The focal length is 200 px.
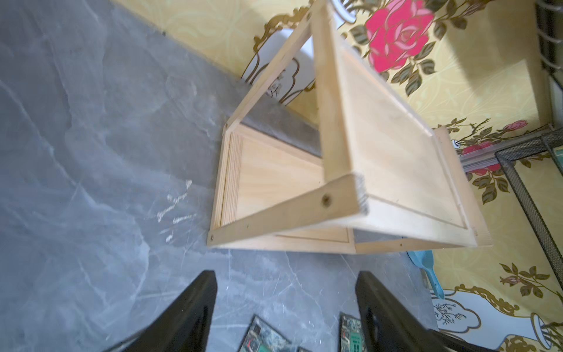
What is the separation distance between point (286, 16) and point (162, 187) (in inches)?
12.31

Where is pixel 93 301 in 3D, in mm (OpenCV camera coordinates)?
(-178, 116, 185)

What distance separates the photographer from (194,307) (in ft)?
0.247

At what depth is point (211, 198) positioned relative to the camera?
0.932 ft

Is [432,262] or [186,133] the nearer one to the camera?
[186,133]

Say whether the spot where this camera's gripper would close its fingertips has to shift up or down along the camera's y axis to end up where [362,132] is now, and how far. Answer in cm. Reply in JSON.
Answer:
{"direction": "up", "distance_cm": 8.1}

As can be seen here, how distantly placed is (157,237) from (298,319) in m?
0.236

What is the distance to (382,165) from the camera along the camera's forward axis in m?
0.172

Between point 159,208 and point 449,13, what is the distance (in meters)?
0.512

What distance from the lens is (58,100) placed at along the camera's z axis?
215 mm

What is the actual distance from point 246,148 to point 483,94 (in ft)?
1.806

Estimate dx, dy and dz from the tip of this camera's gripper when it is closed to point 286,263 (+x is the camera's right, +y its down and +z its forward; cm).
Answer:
(0.6, 9.4, 23.1)

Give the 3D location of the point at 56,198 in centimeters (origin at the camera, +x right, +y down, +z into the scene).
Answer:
(-22.1, 2.5, 19.2)

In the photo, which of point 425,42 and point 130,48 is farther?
point 425,42

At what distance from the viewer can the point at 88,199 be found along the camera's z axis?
0.205m

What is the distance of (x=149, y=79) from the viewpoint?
283 mm

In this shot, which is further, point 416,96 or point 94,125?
point 416,96

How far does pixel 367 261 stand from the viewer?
464mm

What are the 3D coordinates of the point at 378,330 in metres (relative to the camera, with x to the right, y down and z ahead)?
(0.038, 0.059, 0.078)

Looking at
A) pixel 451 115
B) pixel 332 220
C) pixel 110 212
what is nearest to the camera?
pixel 332 220

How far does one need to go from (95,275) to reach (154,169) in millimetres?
116

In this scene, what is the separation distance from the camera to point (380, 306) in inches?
2.87

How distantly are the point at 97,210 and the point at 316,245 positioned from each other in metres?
0.304

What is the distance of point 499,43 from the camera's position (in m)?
0.355

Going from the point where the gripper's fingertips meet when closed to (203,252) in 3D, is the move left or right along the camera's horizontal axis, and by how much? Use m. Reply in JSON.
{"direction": "left", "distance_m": 0.103}

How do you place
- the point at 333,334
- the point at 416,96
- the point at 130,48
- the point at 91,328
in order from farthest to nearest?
the point at 416,96, the point at 333,334, the point at 130,48, the point at 91,328

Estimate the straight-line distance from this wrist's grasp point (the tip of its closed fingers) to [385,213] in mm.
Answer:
86
